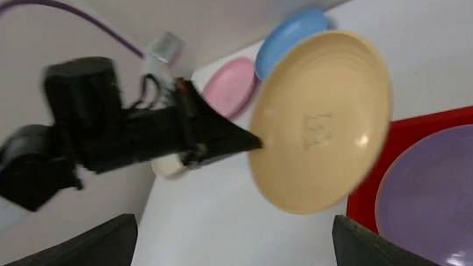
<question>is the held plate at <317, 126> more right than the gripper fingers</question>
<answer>Yes.</answer>
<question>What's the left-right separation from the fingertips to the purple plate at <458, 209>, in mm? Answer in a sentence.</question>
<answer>The left-right offset of the purple plate at <458, 209> with respect to the end effector is 251 mm to the right.</answer>
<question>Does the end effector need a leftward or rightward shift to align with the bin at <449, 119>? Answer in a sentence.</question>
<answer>With the gripper as reference, the bin at <449, 119> sits to the right.</answer>
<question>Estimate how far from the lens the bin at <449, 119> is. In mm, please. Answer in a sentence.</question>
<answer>The bin at <449, 119> appears at a camera distance of 422 mm.</answer>
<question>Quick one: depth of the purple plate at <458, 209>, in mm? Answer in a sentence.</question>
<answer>The purple plate at <458, 209> appears at a camera distance of 396 mm.</answer>
